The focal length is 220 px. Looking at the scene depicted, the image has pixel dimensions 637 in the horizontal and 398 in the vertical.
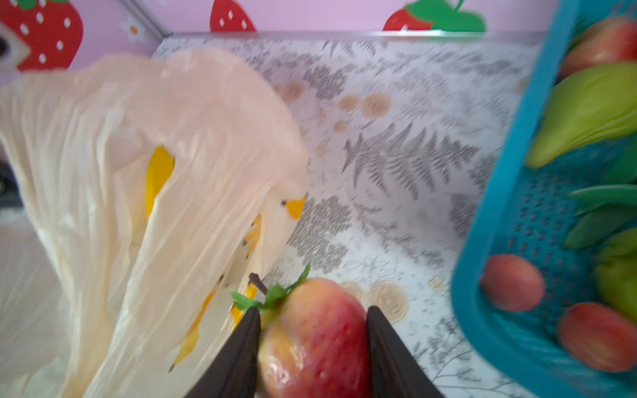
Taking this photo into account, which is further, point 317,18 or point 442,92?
point 317,18

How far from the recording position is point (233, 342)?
73mm

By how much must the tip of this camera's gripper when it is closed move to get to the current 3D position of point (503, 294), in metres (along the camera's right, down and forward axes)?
(0.154, 0.026, 0.086)

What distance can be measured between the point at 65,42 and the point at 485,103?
2.778 feet

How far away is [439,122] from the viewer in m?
0.281

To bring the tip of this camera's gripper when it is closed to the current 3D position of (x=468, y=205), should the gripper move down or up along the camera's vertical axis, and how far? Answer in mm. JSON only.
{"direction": "up", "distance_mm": 38}

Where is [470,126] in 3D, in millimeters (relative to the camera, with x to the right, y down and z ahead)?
(186, -75, 267)

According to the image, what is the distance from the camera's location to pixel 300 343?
73 mm

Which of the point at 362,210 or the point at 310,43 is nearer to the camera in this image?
the point at 362,210

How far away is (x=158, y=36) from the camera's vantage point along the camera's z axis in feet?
2.110

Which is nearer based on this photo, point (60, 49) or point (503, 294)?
point (503, 294)

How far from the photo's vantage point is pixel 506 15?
0.296 m

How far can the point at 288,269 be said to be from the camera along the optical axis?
27.9cm

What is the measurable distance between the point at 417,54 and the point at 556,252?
11.02 inches

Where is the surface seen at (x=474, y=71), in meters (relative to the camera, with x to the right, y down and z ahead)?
(0.208, -0.148, 0.289)

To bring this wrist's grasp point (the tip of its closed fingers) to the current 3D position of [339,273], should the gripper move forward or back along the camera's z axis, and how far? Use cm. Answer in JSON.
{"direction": "forward", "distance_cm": 16.4}

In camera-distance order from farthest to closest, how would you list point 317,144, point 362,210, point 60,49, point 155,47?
point 155,47 → point 60,49 → point 317,144 → point 362,210

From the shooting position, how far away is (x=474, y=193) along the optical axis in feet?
0.790

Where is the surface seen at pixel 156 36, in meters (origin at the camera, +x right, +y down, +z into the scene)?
(-0.458, -0.426, 0.643)

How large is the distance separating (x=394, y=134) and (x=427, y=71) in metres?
0.102

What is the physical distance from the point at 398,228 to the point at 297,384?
0.213 metres

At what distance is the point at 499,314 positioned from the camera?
0.629 feet

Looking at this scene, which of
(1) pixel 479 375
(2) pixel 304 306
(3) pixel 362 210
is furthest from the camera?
(3) pixel 362 210

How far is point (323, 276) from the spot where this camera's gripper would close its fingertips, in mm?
174

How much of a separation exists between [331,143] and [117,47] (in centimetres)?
67.6

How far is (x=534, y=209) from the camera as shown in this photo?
0.215m

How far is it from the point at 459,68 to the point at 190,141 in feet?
1.111
